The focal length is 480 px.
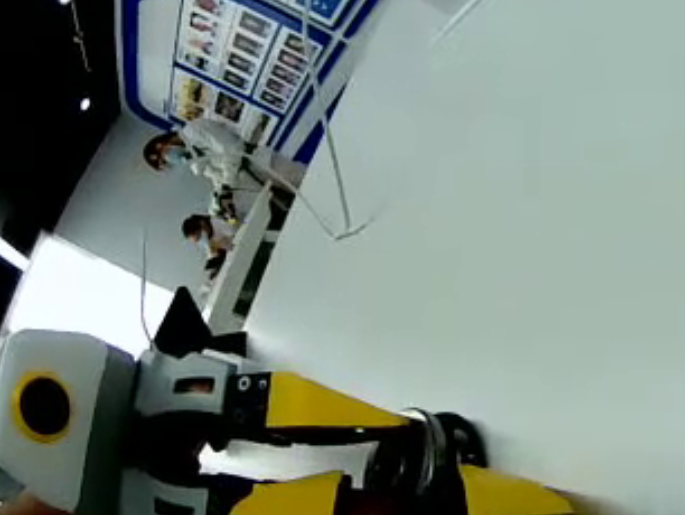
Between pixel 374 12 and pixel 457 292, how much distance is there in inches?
101.00

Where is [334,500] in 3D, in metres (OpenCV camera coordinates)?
(-0.003, 0.050, 0.089)

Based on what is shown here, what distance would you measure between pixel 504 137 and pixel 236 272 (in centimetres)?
191.9

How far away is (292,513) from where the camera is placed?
0.084 metres

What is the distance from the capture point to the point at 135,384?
0.188 meters

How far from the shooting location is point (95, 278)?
3893 millimetres

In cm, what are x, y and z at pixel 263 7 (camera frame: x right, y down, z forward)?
(-50.8, -147.1, 252.2)

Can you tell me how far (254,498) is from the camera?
9.0 cm

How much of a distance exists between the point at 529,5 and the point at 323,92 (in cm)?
301.0

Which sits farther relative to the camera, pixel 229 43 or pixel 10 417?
pixel 229 43

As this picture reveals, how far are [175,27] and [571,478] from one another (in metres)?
3.447

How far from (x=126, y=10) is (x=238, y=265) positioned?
223.3 cm

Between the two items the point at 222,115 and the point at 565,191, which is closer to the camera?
the point at 565,191

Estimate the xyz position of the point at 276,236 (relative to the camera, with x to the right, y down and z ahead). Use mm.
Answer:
(-303, -96, 2154)

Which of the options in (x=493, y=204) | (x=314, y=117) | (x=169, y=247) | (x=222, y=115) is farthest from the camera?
(x=169, y=247)

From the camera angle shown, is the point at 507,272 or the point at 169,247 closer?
the point at 507,272

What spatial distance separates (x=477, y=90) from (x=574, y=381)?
0.672ft

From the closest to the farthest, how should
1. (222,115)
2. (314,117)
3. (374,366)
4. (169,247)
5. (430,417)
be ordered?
1. (430,417)
2. (374,366)
3. (314,117)
4. (222,115)
5. (169,247)

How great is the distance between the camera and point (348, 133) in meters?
0.615

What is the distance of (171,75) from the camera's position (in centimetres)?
338.8

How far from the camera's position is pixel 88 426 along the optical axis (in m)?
0.148

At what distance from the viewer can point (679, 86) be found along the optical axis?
10.8 centimetres

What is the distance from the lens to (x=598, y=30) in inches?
6.36
